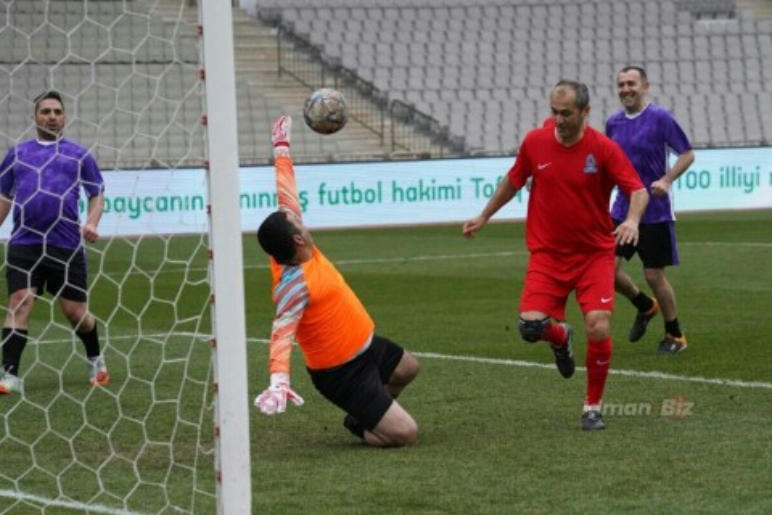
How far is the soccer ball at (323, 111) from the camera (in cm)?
1753.1
